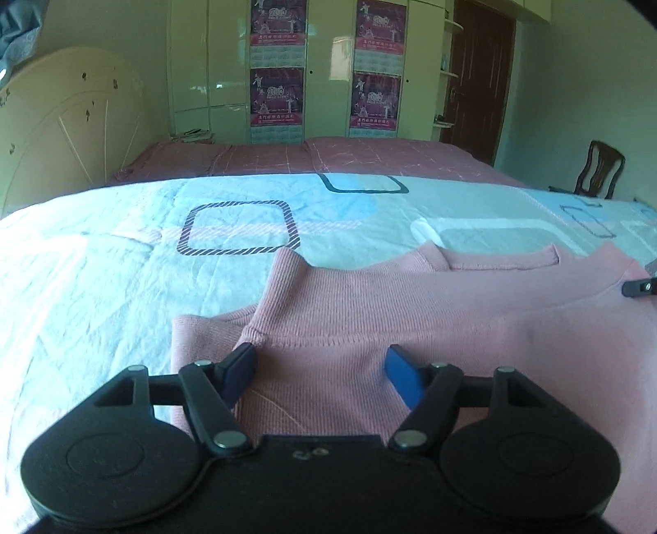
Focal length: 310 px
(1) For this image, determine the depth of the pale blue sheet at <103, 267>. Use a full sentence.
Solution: Measured from the camera, the pale blue sheet at <103, 267> is 21.1 cm away.
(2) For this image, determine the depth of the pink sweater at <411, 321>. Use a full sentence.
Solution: Measured from the camera, the pink sweater at <411, 321> is 17.8 cm away.
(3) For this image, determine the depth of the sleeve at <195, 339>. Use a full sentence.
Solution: Measured from the camera, the sleeve at <195, 339> is 15.9 cm away.
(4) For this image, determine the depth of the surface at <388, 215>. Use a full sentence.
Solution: Measured from the camera, the surface at <388, 215> is 31.6 cm away.
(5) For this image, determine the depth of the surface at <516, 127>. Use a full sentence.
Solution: Measured from the camera, the surface at <516, 127> is 266.4 cm away.
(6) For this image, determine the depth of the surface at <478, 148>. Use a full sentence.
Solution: Measured from the camera, the surface at <478, 148> is 293.6 cm away.
